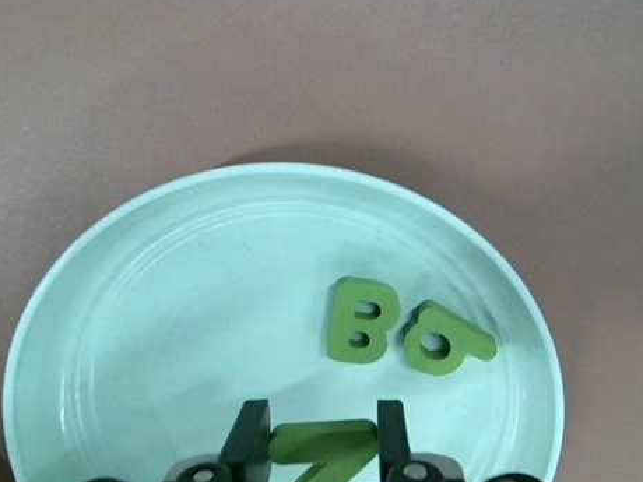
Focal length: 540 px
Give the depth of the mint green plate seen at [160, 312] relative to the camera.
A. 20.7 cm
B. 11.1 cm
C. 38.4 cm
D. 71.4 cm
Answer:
A
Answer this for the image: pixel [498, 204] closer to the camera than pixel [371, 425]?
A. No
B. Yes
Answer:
A
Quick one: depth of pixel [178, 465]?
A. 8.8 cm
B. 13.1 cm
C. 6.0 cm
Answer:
B
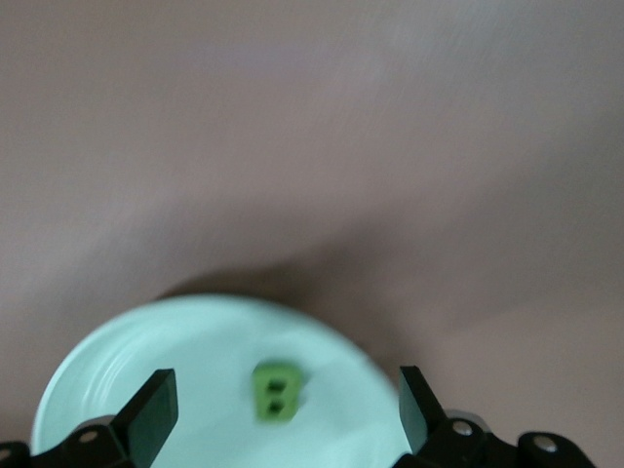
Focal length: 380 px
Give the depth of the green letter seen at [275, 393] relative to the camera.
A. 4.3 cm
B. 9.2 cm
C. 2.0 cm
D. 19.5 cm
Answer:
D
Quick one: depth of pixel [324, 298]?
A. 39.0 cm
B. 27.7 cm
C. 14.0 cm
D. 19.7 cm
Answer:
D
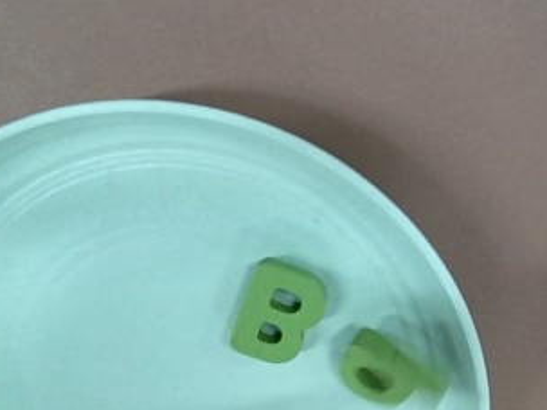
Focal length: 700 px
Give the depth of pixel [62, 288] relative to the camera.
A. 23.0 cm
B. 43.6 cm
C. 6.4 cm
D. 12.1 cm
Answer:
A
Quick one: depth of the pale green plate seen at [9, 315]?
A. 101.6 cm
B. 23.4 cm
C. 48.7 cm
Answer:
B
